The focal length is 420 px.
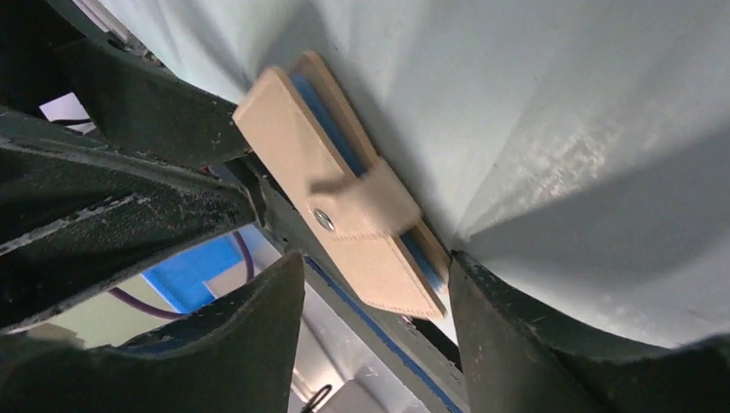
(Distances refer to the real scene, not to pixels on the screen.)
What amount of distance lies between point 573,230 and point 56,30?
20.8 centimetres

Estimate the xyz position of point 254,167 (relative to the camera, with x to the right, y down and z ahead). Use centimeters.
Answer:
(-7.3, -2.6, 27.9)

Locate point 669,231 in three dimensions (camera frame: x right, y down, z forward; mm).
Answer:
(59, 5, 79)

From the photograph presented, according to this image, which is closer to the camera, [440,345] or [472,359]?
[472,359]

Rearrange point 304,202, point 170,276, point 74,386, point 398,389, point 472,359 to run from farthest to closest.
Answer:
point 170,276, point 398,389, point 304,202, point 472,359, point 74,386

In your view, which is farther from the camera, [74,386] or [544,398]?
[544,398]

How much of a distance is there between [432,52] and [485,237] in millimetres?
58

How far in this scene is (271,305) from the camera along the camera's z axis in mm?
98

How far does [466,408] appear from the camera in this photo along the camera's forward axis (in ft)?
0.802

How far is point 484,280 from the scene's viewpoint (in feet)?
0.353

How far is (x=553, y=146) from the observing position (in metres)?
0.087

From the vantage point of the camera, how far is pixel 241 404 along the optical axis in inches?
2.98

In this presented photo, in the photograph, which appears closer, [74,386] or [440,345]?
[74,386]

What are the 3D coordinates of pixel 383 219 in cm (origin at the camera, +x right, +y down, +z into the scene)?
(0.6, 0.4, 13.7)

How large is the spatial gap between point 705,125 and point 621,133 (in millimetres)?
13

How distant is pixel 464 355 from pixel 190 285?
557 mm

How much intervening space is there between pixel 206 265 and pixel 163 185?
49.0cm

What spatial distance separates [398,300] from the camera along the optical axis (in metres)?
0.165

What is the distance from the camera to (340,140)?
0.140 m

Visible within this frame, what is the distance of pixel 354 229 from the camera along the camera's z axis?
0.149 metres

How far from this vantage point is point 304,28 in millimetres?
131

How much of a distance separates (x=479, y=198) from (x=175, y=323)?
8.1cm

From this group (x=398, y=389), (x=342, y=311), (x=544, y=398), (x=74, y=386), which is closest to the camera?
(x=74, y=386)
